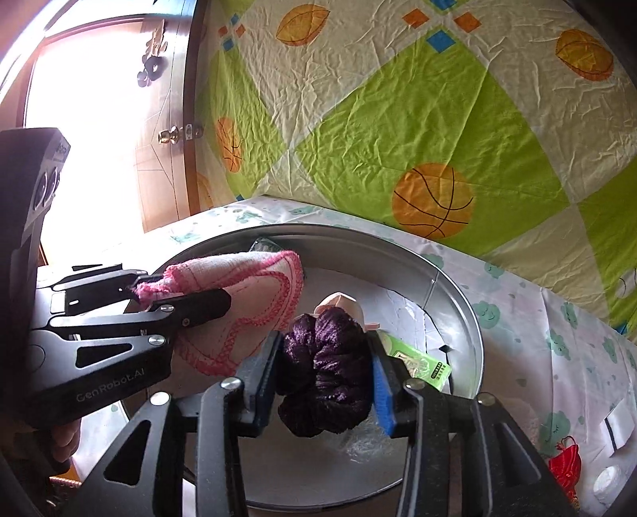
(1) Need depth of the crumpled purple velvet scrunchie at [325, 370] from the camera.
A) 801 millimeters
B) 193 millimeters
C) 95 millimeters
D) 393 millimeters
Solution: C) 95 millimeters
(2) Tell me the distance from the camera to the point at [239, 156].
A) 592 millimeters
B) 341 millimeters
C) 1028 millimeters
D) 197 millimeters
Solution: A) 592 millimeters
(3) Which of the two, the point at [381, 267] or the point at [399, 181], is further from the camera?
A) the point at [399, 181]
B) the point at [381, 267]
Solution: A) the point at [399, 181]
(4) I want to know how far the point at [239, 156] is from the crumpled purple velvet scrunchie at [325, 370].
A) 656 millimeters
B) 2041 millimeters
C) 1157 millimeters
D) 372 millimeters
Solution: A) 656 millimeters
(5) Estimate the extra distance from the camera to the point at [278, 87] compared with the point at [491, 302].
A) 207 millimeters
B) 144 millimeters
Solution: B) 144 millimeters
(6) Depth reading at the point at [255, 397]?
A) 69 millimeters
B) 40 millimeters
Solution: A) 69 millimeters
